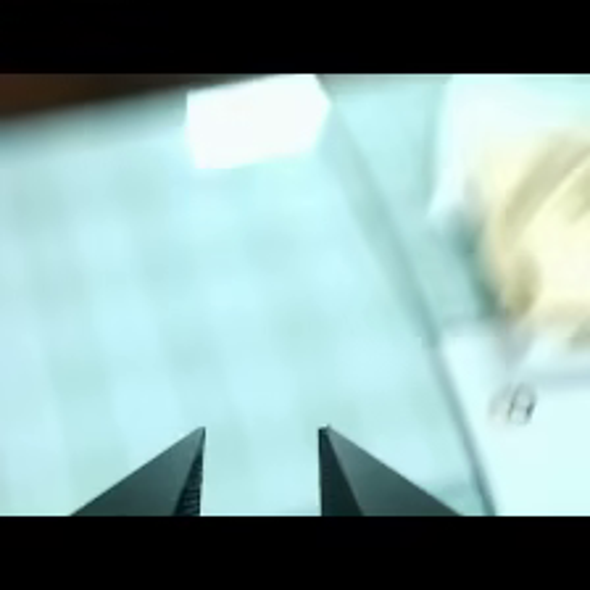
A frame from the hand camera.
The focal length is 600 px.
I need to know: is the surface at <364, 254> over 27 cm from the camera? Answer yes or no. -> yes
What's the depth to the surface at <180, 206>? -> 48.7 cm
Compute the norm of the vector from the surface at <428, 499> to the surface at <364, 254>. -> 35.8 cm
